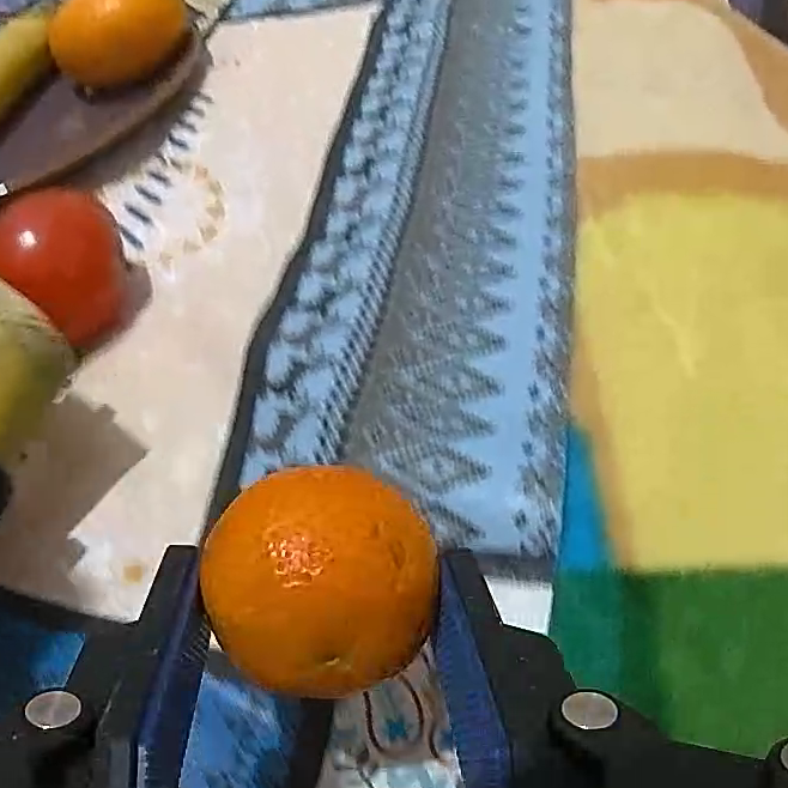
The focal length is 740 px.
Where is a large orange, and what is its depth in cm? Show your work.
Location: (317, 563)
Edges: (200, 582), (437, 582)
Size in pixels = 437 - 200 = 237 px
Real size: about 3.6 cm
Distance from the camera = focal length * real size / size in pixels = 740 * 3.6 / 237 = 11.2 cm
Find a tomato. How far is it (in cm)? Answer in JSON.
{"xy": [50, 244], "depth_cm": 20.4}
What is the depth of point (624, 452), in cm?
17.3
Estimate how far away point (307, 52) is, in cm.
30.2
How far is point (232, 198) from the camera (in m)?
0.255
